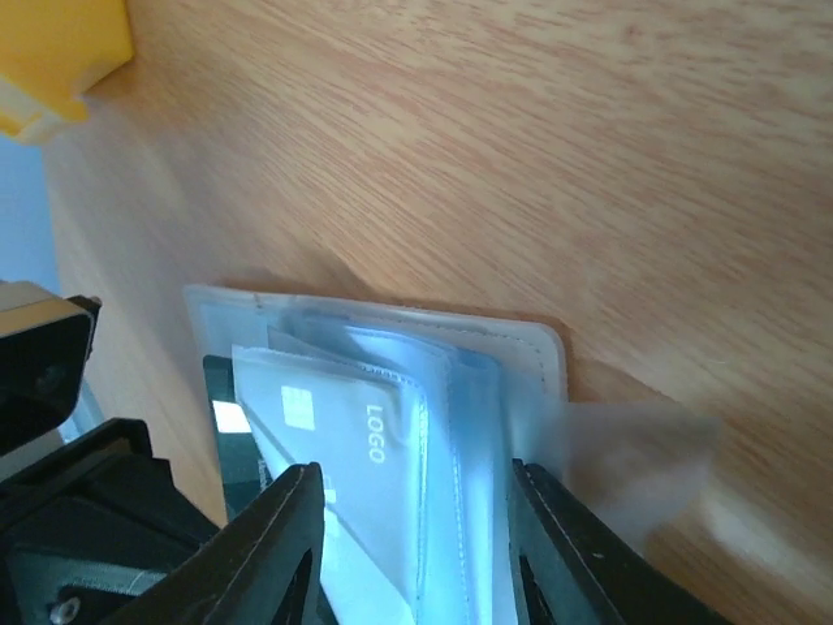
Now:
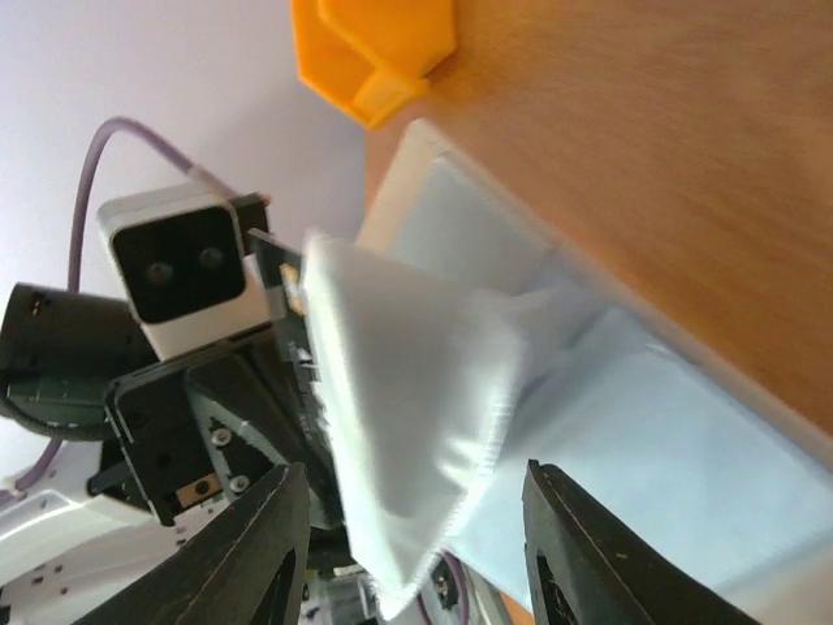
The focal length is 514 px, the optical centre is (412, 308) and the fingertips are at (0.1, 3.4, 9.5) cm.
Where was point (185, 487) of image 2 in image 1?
out of view
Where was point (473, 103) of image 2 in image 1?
[163, 142]
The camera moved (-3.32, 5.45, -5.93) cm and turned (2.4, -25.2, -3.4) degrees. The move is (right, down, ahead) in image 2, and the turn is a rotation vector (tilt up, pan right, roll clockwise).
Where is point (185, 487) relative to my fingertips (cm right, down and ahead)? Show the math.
Match in image 1: out of view, so can't triangulate
Depth ≈ 20.8 cm
Right of the camera = (x - centre x) · depth / focal length = (185 - 412) · 20.8 / 514 = -9.2 cm
Down from the camera = (y - centre y) · depth / focal length = (487 - 308) · 20.8 / 514 = 7.2 cm
From the fingertips = (right, down, depth) - fingertips = (-9.2, 7.2, 20.8) - (0.1, 3.4, 9.5) = (-9.3, 3.8, 11.3) cm
Between the fingers? no
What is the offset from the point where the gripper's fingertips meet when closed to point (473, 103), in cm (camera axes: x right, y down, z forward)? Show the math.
Match in image 1: (163, 142)
Lens distortion: small
With the camera's turn undone = (163, 142) rotated by (-2.4, 25.2, 3.4) degrees = (416, 174)
Parallax in y = 174 - 103 = 71 px
Pixels from centre = 174 - 308 = -134 px
Depth = (focal length · move down - pixels from centre · move ahead) / parallax = (514 · 5.45 - (-134) · (-5.93)) / 71 = (2801.3 - 794.62) / 71 = 2006.68 / 71 = 28.3 cm
Right of the camera = (x - centre x) · depth / focal length = (473 - 412) · 28.3 / 514 = 3.4 cm
Down from the camera = (y - centre y) · depth / focal length = (103 - 308) · 28.3 / 514 = -11.3 cm
From the fingertips = (right, down, depth) - fingertips = (3.4, -11.3, 28.3) - (0.1, 3.4, 9.5) = (3.3, -14.7, 18.8) cm
Between the fingers? no
